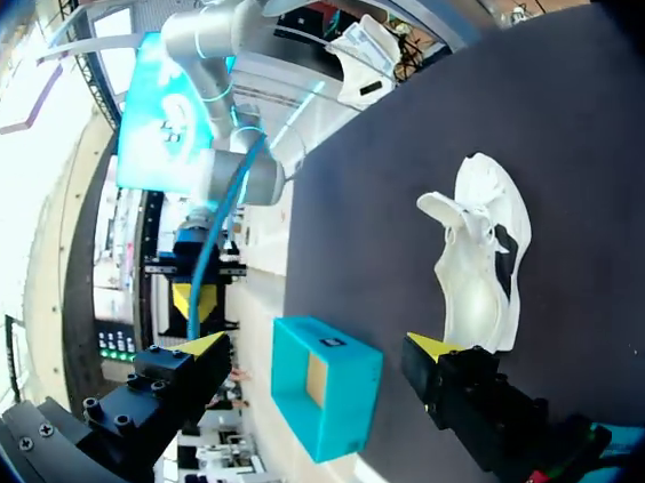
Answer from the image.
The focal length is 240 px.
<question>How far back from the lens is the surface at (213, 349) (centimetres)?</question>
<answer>8.7 centimeters</answer>
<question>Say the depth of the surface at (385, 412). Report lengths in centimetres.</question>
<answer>42.6 centimeters</answer>
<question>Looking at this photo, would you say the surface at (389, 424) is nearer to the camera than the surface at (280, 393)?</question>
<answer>Yes</answer>
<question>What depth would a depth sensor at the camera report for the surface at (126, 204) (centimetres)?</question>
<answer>478.7 centimeters</answer>
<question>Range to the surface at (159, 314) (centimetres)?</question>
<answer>579.0 centimeters</answer>
